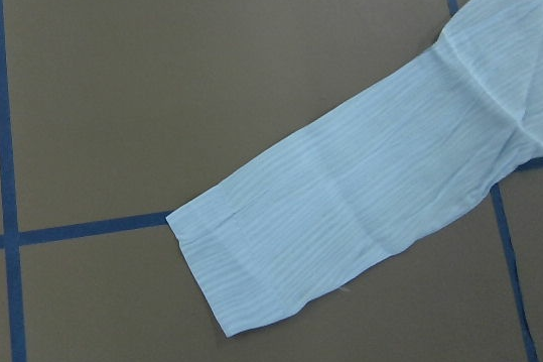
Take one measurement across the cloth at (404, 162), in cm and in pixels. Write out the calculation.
True size: about 13.2 cm
Endpoints: (356, 97), (448, 223)
Size in the image = sqrt((448 - 356)^2 + (223 - 97)^2) = 156 px
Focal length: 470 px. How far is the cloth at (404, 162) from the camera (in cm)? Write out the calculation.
Depth = focal length * true size / size in the image = 470 * 13.2 / 156 = 39.8 cm
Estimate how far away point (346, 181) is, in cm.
39.1
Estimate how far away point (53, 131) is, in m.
0.364
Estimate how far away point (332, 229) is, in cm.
38.2
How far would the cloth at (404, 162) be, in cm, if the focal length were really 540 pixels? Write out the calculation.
Depth = focal length * true size / size in the image = 540 * 13.2 / 156 = 45.7 cm
